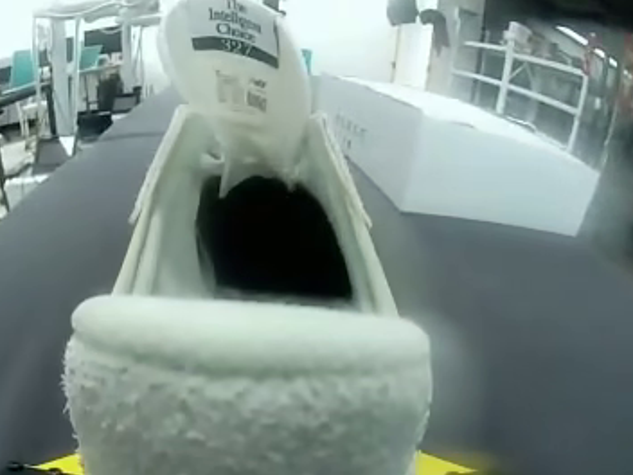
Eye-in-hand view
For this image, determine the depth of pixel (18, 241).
244 millimetres

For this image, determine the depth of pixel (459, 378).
185 millimetres

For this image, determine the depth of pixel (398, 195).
377 millimetres

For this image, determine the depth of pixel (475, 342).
214 millimetres

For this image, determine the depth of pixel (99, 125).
2024 millimetres

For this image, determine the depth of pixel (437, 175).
357 millimetres

